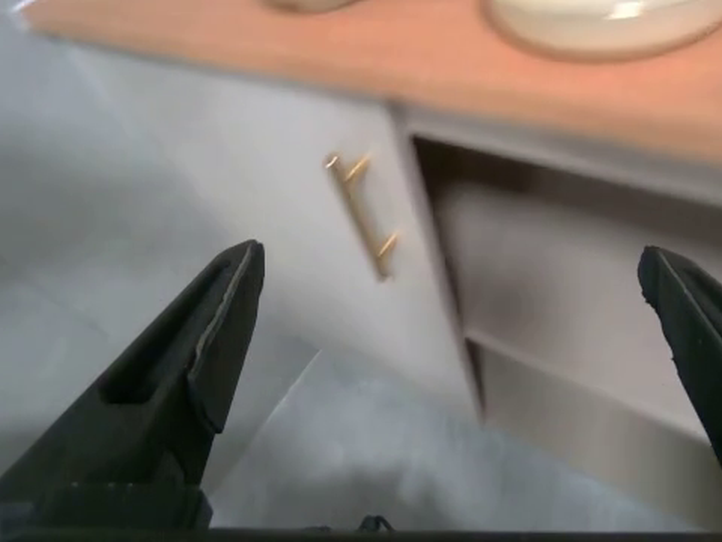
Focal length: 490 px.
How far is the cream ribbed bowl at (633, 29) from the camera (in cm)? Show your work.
True size ≈ 10.4 cm
Edges: (500, 29), (713, 29)
Apparent size = 713 - 500 = 213 px
Depth = focal length * true size / apparent size = 490 * 10.4 / 213 = 23.9 cm
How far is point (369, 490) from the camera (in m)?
0.90
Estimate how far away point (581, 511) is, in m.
0.80
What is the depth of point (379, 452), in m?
0.93
